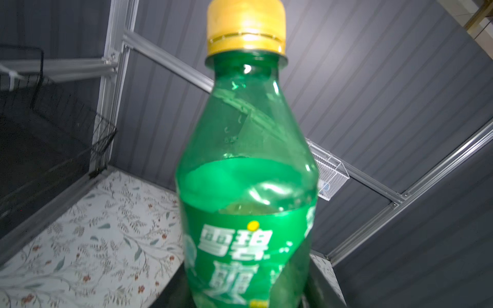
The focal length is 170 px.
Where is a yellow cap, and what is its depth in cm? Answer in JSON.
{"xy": [247, 26], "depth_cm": 6.0}
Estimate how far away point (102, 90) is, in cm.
53.9
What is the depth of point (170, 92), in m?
0.582
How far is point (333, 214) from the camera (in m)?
0.827
